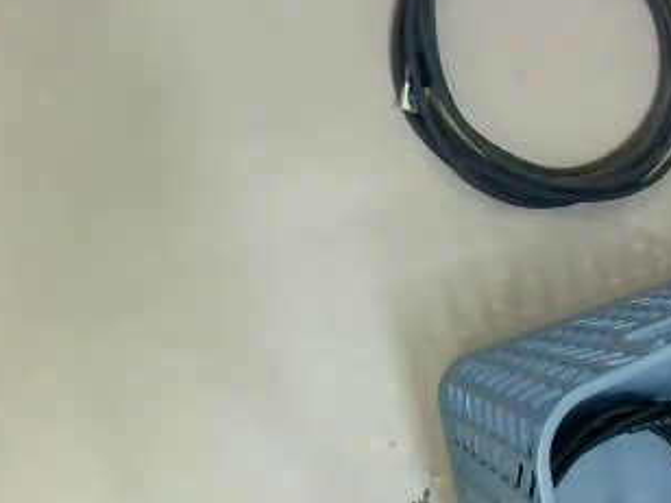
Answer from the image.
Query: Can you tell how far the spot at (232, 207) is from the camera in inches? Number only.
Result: 13.7
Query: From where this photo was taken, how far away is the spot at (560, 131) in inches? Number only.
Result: 15.1
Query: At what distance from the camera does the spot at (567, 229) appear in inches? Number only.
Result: 15.2
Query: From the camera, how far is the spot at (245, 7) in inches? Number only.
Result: 13.7
